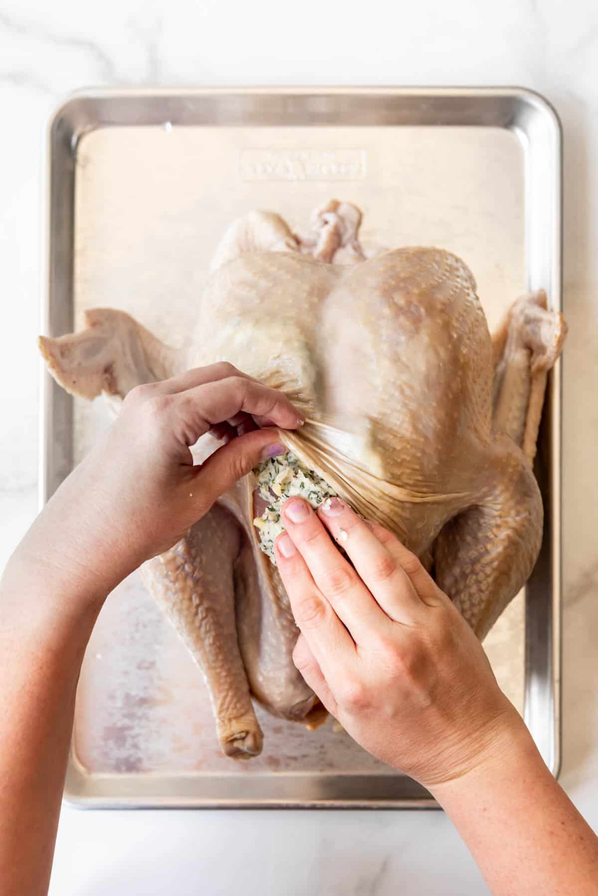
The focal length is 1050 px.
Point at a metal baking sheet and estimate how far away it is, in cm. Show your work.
Location: (160, 265)
Edges: (229, 803), (316, 93)
Span in the image = sqrt((316 - 229)^2 + (803 - 93)^2) = 715 px
True span ≈ 46.8 cm
Depth = focal length * true span / span in the image = 1050 * 46.8 / 715 = 68.7 cm
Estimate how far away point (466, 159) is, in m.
0.696
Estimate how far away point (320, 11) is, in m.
0.706
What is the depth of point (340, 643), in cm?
49.0
